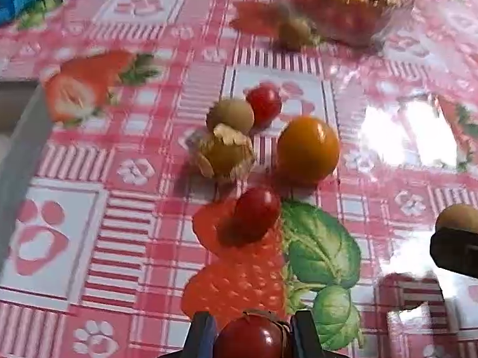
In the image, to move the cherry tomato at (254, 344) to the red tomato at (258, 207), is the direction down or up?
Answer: Up.
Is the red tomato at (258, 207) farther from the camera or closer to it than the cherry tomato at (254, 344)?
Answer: Farther.
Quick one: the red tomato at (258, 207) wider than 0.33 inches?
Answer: Yes.
